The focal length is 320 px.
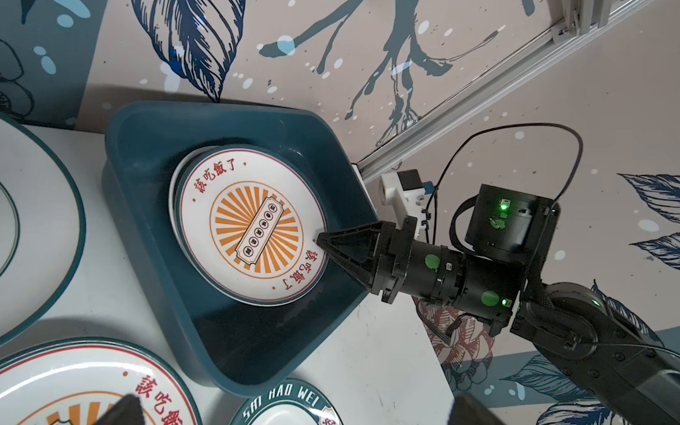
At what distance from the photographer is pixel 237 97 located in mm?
379

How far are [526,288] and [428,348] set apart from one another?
35.4 cm

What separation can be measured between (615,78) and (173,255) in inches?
25.73

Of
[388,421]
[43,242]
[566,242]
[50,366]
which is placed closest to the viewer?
[50,366]

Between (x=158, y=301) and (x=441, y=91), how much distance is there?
55.8 centimetres

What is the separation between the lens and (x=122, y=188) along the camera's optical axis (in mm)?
213

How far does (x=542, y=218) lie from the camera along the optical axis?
30.9 cm

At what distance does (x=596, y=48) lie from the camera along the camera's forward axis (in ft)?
1.82

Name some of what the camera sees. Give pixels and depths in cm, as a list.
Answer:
- bin (147, 145): 28.5 cm
- sunburst plate (253, 228): 35.7 cm

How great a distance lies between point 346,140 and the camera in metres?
0.62

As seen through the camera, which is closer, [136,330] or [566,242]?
[136,330]

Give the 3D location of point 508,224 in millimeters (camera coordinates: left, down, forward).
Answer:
(-148, 11, 314)

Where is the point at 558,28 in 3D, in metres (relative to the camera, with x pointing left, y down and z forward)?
(-0.326, -0.261, 0.554)

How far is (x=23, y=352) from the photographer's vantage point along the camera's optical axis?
0.17 m

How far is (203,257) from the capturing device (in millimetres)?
296

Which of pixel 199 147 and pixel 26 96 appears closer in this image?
pixel 26 96

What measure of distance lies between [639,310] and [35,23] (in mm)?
770

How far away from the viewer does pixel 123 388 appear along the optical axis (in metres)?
0.21
